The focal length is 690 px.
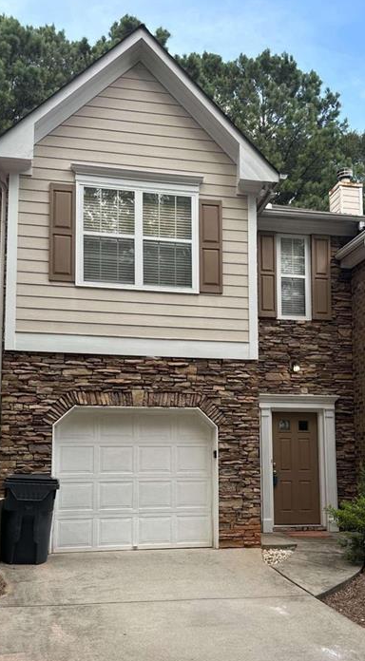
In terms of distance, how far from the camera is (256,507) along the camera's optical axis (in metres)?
9.77

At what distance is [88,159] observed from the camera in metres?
10.1

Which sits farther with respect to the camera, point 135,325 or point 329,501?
point 329,501

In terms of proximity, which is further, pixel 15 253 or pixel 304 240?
pixel 304 240

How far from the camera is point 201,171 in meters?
10.5

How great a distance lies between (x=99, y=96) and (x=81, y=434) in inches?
195

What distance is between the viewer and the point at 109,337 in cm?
976

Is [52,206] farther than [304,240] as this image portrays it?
No

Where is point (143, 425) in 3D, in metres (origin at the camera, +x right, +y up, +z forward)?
(-0.57, -1.37, 9.95)

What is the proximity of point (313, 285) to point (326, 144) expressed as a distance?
14166 millimetres

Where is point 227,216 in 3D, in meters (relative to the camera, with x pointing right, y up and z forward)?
(0.68, 1.72, 10.45)

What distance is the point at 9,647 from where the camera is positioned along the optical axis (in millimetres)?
5630

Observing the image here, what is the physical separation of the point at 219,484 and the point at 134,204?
13.9 ft

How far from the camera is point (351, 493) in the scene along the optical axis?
11.9m

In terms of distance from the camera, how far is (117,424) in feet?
32.4

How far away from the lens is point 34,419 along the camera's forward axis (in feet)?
30.5

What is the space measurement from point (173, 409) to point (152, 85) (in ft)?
16.0

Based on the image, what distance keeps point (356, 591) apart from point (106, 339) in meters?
4.60

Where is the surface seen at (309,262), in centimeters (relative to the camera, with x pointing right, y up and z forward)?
(225, 121, 1233)

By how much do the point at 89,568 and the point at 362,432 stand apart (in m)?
5.48

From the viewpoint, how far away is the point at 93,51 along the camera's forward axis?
25638 mm
